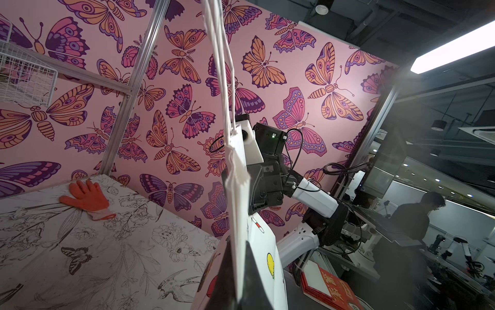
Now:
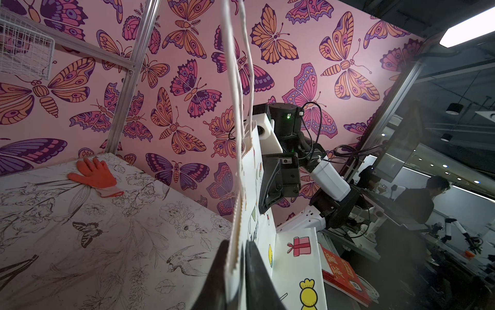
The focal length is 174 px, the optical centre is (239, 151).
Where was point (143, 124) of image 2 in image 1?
[138, 145]
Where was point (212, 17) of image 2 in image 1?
[206, 47]
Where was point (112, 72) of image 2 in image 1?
[110, 96]
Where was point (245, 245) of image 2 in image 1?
moved
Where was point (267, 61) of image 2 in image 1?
[258, 85]
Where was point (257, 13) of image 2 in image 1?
[248, 43]
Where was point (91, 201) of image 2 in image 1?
[82, 224]
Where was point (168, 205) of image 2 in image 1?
[161, 227]
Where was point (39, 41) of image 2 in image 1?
[42, 73]
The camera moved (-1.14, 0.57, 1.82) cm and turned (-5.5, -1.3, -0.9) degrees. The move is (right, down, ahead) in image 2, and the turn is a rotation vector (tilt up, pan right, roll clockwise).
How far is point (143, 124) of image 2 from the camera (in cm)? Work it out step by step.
Same point in image 1: (138, 145)
Lens distortion: small
Corrected for the turn = (138, 145) rotated by (5.5, 1.3, 0.9) degrees = (143, 127)
Parallax in y = 127 − 124 = 3 px, too small to triangulate
Estimated depth ≈ 80.7 cm
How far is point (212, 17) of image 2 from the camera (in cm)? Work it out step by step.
Same point in image 1: (206, 47)
Lens distortion: small, but non-square pixels can throw off triangulation
Estimated depth ≈ 68.1 cm
